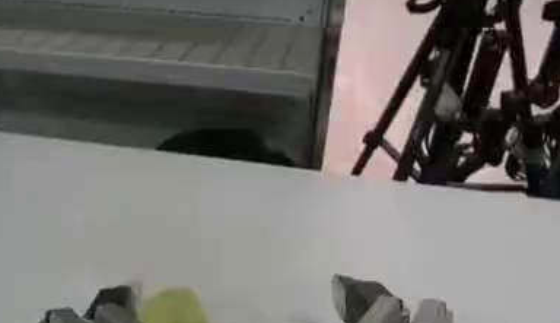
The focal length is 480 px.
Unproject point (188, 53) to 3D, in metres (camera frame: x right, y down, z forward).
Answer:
(-0.166, -0.193, 0.871)

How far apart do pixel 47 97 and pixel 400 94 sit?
873mm

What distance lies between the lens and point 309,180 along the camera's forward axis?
0.36 metres

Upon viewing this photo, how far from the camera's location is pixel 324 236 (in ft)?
0.99

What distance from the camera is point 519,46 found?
90.5 centimetres

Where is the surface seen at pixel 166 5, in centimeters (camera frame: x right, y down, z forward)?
(-26.6, -36.3, 112.7)

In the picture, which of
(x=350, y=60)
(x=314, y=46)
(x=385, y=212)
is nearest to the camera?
(x=385, y=212)

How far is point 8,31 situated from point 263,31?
0.52 meters

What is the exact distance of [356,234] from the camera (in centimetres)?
30.6

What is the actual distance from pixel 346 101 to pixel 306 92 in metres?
0.43

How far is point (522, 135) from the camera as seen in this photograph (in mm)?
954

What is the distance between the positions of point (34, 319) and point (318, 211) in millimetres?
185

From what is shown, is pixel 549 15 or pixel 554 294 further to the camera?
pixel 549 15

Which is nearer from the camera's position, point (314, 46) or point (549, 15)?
point (549, 15)

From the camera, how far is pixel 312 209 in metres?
0.33

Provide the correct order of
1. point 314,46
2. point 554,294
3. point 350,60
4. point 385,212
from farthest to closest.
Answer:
1. point 350,60
2. point 314,46
3. point 385,212
4. point 554,294

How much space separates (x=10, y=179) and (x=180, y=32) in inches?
28.04

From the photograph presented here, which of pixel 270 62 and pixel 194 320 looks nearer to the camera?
pixel 194 320

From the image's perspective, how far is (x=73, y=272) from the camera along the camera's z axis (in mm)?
248

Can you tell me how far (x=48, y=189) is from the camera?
1.047ft

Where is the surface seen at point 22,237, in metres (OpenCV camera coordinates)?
(-0.153, 0.045, 0.271)

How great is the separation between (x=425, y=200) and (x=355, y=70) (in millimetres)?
879

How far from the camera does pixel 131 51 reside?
0.86 metres
